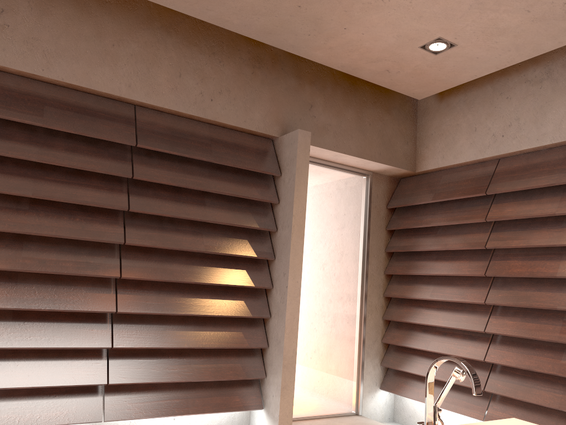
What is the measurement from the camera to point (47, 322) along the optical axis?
255 cm

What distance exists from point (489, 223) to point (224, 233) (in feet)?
6.17

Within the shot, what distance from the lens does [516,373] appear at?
3.14m

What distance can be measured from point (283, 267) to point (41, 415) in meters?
1.55

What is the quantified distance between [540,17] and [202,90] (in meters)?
2.00

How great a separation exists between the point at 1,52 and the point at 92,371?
5.72 feet

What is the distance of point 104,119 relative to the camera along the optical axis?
2808mm

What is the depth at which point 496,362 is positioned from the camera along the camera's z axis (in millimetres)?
3185

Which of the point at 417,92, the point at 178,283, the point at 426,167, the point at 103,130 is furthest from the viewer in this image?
the point at 426,167

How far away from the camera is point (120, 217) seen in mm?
2818

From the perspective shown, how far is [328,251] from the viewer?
155 inches

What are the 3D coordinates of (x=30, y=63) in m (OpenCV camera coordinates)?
(-1.36, -0.80, 2.64)

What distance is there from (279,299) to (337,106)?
1.56 metres

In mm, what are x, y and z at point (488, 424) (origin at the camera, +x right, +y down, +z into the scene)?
(787, 811, 1879)

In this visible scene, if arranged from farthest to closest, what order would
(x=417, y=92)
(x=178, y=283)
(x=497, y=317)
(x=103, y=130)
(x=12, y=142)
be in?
(x=417, y=92) > (x=497, y=317) > (x=178, y=283) > (x=103, y=130) > (x=12, y=142)

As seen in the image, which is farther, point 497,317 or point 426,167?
point 426,167

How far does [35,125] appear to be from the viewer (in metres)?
2.66

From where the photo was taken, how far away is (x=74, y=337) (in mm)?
2579

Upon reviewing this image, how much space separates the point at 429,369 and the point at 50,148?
7.10 feet

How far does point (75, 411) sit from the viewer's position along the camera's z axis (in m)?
2.55

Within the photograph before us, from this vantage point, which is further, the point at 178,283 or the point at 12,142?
the point at 178,283

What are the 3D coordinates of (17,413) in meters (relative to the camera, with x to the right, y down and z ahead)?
(-1.31, 0.99, 2.42)

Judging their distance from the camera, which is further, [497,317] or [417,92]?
[417,92]
